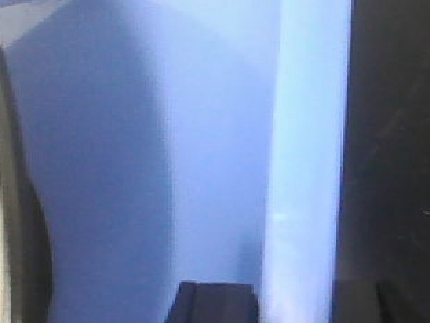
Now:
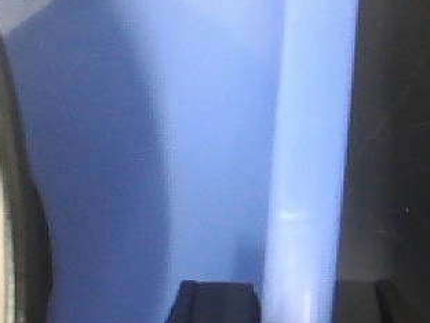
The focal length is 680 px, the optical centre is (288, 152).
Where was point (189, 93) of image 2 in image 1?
[175, 94]
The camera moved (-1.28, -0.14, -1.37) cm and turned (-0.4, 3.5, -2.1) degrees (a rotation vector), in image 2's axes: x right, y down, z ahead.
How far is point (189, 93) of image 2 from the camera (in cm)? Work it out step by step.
In image 1: (175, 94)
Lens distortion: small
Corrected for the turn = (175, 94) rotated by (0.4, -3.5, 2.1) degrees = (134, 84)
Disparity in x = 134 - 189 = -55 px
Pixels from centre = 134 - 288 = -154 px
Depth = (focal length * move right - pixels from centre * move ahead) / disparity = (680 * (-1.28) - (-154) * (-1.37)) / (-55) = (-870.4 - 210.98) / (-55) = -1081.38 / (-55) = 19.7 cm
